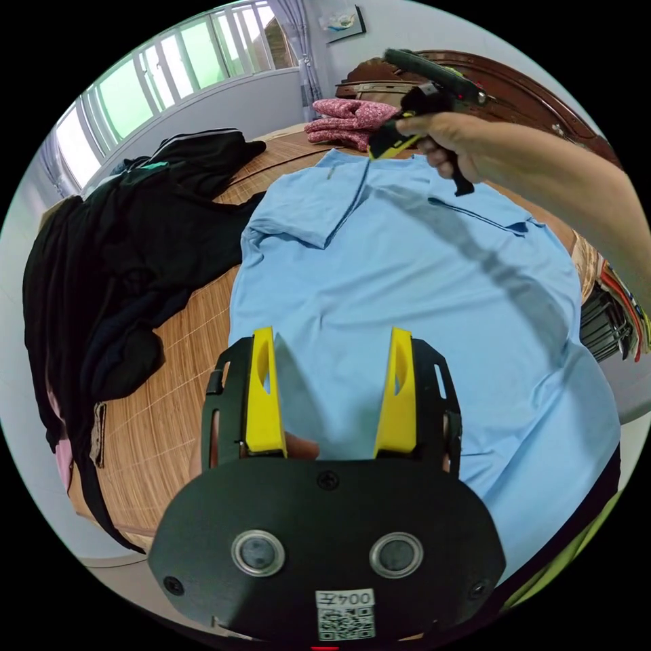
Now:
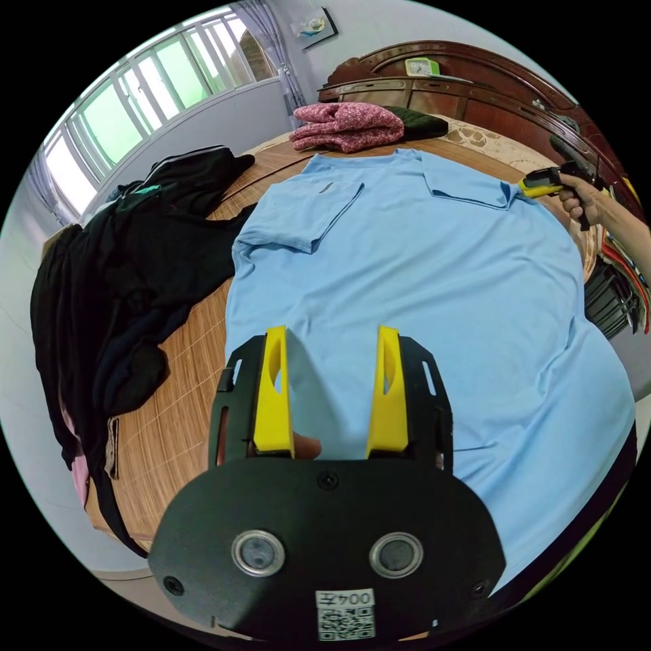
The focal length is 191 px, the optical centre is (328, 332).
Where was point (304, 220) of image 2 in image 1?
[317, 215]
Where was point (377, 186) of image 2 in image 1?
[393, 188]
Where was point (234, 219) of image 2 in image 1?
[242, 205]
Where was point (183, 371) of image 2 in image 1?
[180, 360]
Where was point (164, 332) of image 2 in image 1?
[160, 316]
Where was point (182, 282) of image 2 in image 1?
[184, 265]
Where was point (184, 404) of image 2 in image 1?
[180, 395]
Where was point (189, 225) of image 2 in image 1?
[196, 206]
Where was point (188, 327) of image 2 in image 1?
[187, 313]
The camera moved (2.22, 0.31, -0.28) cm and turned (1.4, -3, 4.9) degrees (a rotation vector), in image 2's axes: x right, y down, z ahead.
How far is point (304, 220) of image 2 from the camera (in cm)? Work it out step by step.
Same point in image 1: (317, 215)
Lens distortion: too large to triangulate
Depth by eye ≈ 29.2 cm
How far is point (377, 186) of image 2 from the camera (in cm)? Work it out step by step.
Same point in image 1: (393, 188)
Lens distortion: too large to triangulate
Depth by eye ≈ 31.1 cm
